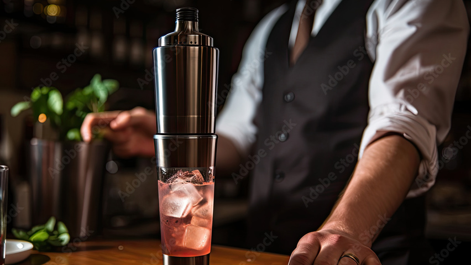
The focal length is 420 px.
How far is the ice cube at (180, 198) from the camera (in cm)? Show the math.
Endpoints: (159, 198), (202, 198)
Physical span ≈ 6.0 cm
Span in the image = 202 - 159 = 43 px
Depth = focal length × physical span / span in the image = 420 × 6.0 / 43 = 58.6 cm
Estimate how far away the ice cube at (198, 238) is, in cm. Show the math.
Endpoints: (184, 234), (210, 239)
Physical span ≈ 3.7 cm
Span in the image = √((210 - 184)² + (239 - 234)²) = 26 px
Depth = focal length × physical span / span in the image = 420 × 3.7 / 26 = 59.8 cm
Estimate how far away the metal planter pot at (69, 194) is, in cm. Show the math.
Endpoints: (72, 141), (72, 239)
Physical span ≈ 20.8 cm
Span in the image = 239 - 141 = 98 px
Depth = focal length × physical span / span in the image = 420 × 20.8 / 98 = 89.1 cm
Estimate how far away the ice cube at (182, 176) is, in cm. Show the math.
Endpoints: (166, 180), (204, 180)
Physical span ≈ 5.4 cm
Span in the image = 204 - 166 = 38 px
Depth = focal length × physical span / span in the image = 420 × 5.4 / 38 = 59.7 cm
